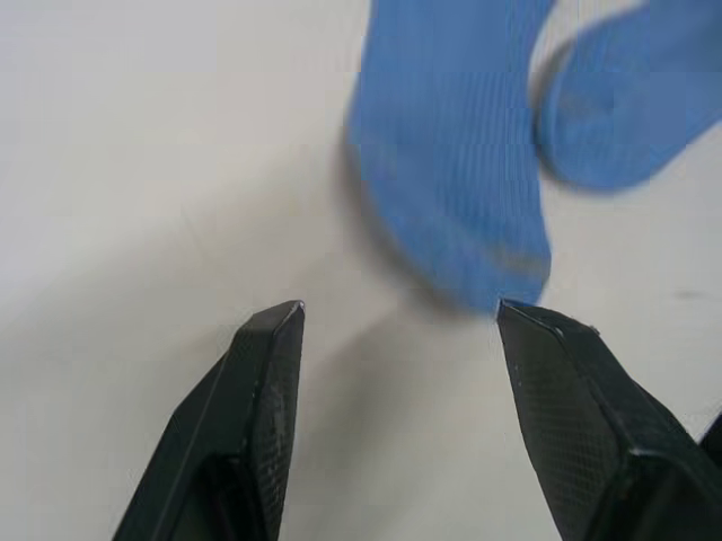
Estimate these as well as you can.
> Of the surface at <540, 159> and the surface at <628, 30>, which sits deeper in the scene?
surface at <628, 30>
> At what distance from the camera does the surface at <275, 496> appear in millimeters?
70
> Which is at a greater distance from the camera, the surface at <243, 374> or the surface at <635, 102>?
surface at <635, 102>
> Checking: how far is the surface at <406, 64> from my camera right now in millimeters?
177
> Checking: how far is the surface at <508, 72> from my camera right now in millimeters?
192
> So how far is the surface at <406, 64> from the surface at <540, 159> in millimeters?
69
